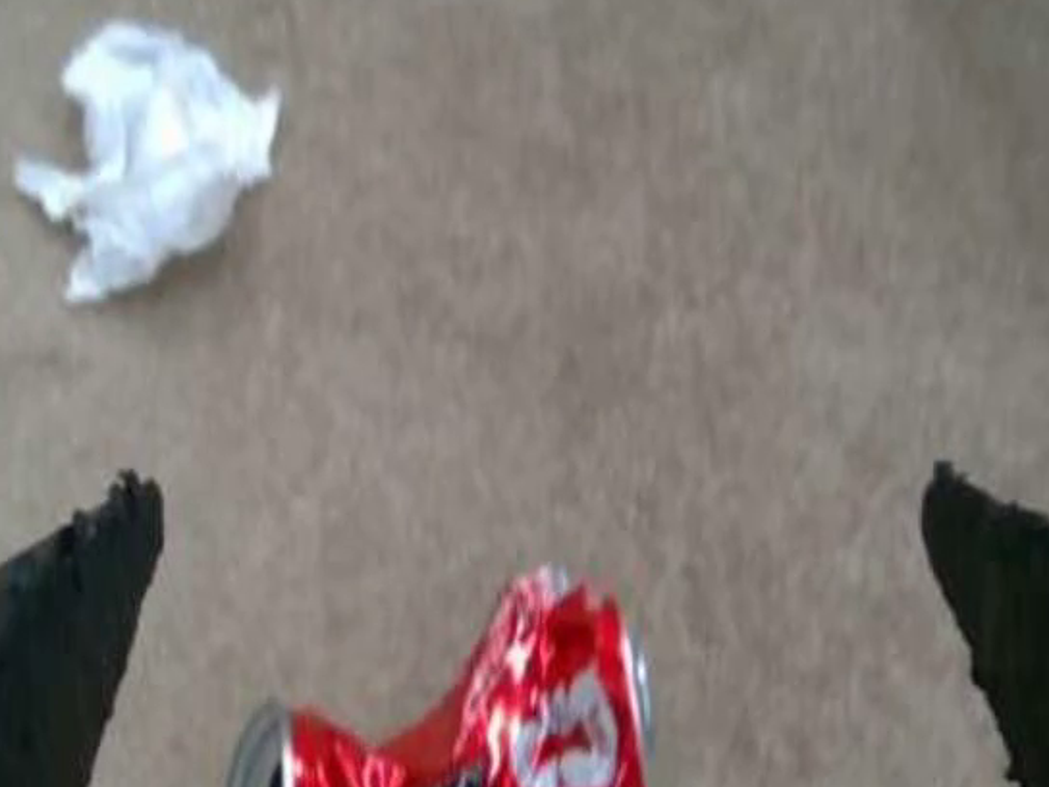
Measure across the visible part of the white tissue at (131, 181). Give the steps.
True span ≈ 10.9 cm
Opposite edges: (66, 296), (207, 50)
Span in the image = √((207 - 66)² + (296 - 50)²) = 284 px
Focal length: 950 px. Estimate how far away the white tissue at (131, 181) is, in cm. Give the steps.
Depth = focal length × true span / span in the image = 950 × 10.9 / 284 = 36.5 cm
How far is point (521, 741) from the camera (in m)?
0.28
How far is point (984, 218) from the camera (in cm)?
45.2
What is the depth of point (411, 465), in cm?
35.0
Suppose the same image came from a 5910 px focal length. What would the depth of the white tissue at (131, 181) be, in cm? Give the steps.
Depth = focal length × true span / span in the image = 5910 × 10.9 / 284 = 226.8 cm
